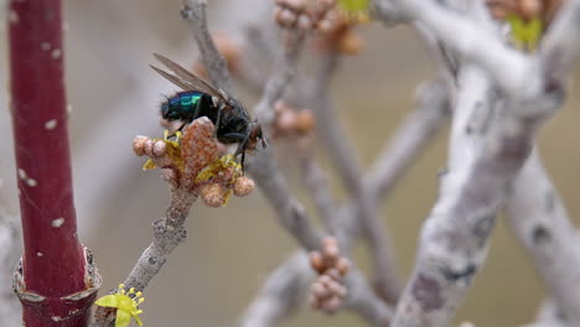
The fly sits 10.6 cm from the camera.
The dried bud at (198, 146) sits 9.2 cm from the camera.
Point (272, 190) sits 13.1 cm from the camera.
Point (290, 16) sits 12.6 cm from the camera.
Point (501, 131) sits 9.7 cm from the camera.
Point (298, 228) sits 13.9 cm from the camera.
A straight line from point (298, 228) to the fly at (210, 108) would be 3.6 cm long.
The distance of the dried bud at (198, 146) from point (501, 131) is about 2.4 cm.
